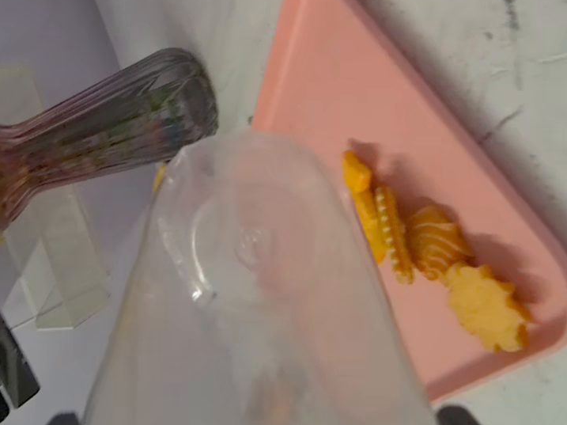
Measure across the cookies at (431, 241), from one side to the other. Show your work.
Actual size: about 2.9 cm
Edge pixels: (409, 252), (462, 228)
Apparent size = sqrt((462 - 409)^2 + (252 - 228)^2) = 58 px
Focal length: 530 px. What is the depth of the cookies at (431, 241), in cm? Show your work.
Depth = focal length * actual size / apparent size = 530 * 2.9 / 58 = 26.5 cm
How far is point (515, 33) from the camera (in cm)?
21.3
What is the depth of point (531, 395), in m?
0.27
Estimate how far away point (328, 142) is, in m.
0.36
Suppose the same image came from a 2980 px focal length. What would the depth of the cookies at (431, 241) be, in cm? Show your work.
Depth = focal length * actual size / apparent size = 2980 * 2.9 / 58 = 149.0 cm
